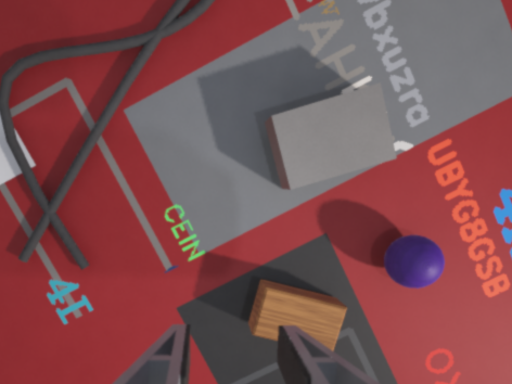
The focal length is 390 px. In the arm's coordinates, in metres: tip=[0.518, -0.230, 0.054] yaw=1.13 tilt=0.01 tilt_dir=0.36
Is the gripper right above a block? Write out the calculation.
Block: pixel (297, 311)
Where the gripper would land: (220, 277)
Gap right in the image: about 0.037 m
Gap up in the image: about -0.012 m
Image right, in the arm's axes = (cos(yaw), sin(yaw)) = (cos(1.13), sin(1.13)) = (0.427, 0.904)
Image up, in the arm's axes = (-sin(yaw), cos(yaw)) = (-0.904, 0.427)
Move = gap right * image right + gap up * image up = 0.037 * (0.427, 0.904) + (-0.012) * (-0.904, 0.427) = (0.027, 0.028) m
New position = tip + move = (0.518, -0.230) + (0.027, 0.028) = (0.545, -0.202) m
Distance to move = sqrt(0.027^2 + 0.028^2) = 0.039 m
Lined up (within 0.02 m)? 0.039 >= 0.02, so no
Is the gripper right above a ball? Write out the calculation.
Ball: pixel (413, 261)
Where the gripper would land: (220, 277)
Gap right in the image: about 0.087 m
Gap up in the image: about 0.015 m
Image right, in the arm's axes = (cos(yaw), sin(yaw)) = (cos(1.13), sin(1.13)) = (0.427, 0.904)
Image up, in the arm's axes = (-sin(yaw), cos(yaw)) = (-0.904, 0.427)
Move = gap right * image right + gap up * image up = 0.087 * (0.427, 0.904) + 0.015 * (-0.904, 0.427) = (0.024, 0.085) m
New position = tip + move = (0.518, -0.230) + (0.024, 0.085) = (0.542, -0.145) m
Distance to move = sqrt(0.024^2 + 0.085^2) = 0.088 m
Lined up (within 0.02 m)? 0.088 >= 0.02, so no
